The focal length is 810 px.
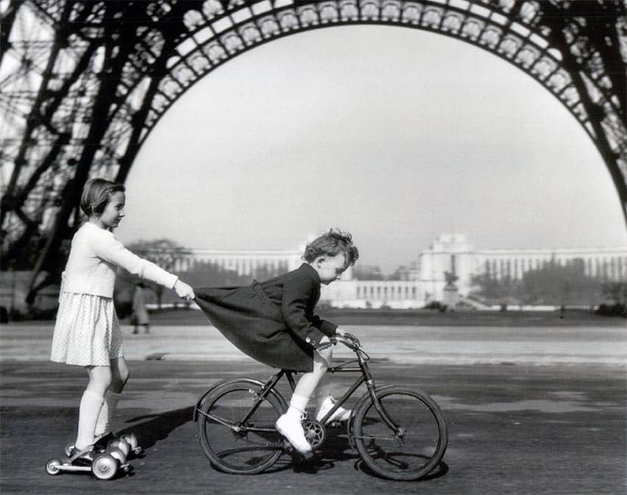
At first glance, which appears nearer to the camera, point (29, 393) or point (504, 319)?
point (29, 393)

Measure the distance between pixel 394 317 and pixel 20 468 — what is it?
18.5 metres

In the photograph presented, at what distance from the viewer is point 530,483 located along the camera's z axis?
11.9ft

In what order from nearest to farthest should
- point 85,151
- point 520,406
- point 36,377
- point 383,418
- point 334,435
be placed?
point 383,418
point 334,435
point 520,406
point 36,377
point 85,151

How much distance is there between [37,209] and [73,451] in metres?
13.3

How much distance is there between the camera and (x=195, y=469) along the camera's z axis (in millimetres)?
3926

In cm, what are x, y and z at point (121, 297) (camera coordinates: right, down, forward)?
(-478, 125, 2019)

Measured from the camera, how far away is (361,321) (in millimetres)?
18781

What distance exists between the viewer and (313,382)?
148 inches

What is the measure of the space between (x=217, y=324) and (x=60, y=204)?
551 inches

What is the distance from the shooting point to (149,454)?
14.1 ft

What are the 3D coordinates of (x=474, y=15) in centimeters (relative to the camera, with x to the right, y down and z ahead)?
(395, -571, 1991)

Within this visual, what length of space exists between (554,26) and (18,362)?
467 inches

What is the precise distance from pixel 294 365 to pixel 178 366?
5.56 m

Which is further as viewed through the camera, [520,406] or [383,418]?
[520,406]

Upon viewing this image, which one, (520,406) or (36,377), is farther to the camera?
(36,377)

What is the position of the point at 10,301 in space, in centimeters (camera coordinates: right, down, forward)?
(-670, 120, 1792)

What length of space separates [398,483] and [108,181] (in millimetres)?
2037

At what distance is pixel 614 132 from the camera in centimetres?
1688

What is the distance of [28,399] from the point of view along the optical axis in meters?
6.26

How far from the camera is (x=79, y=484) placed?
12.1ft

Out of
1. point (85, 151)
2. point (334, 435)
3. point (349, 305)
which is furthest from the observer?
point (349, 305)

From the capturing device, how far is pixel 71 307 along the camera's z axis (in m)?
3.90
